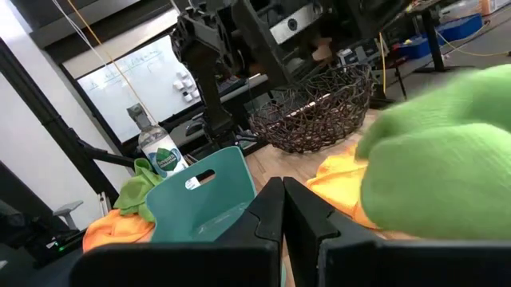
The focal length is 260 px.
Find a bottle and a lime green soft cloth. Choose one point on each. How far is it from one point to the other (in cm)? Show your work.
Bottle: pixel (158, 147), depth ≈ 62.7 cm
Lime green soft cloth: pixel (136, 188), depth ≈ 62.1 cm
Offset in the image plane ≈ 11.3 cm
Depth offset = 62.7 − 62.1 = 0.6 cm
Distance = √(offset in the image plane² + depth offset²) = √(11.3² + 0.6²) = 11.3 cm
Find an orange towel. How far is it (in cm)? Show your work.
Location: (116, 228)
Edge pixels: (86, 233), (149, 222)
Apparent size = √((149 − 86)² + (233 − 222)²) = 64 px
True size ≈ 15.1 cm
Depth = focal length × true size / apparent size = 260 × 15.1 / 64 = 61.3 cm
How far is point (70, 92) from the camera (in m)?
3.152
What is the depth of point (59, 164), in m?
2.654
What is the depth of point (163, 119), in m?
3.568
